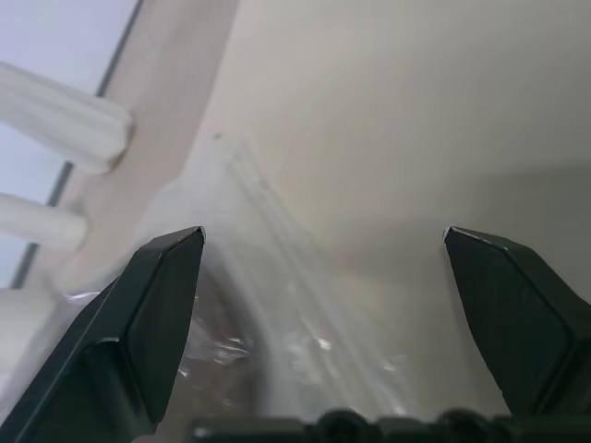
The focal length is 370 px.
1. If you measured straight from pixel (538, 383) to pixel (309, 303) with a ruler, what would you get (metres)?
0.063 m
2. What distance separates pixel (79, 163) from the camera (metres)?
0.348 m
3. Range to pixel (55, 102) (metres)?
0.310 m
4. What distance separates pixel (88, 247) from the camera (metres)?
0.336 m
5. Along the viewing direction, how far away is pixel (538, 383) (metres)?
0.065 m
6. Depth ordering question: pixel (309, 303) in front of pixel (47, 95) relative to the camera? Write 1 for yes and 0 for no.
1
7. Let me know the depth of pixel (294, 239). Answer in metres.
0.131 m
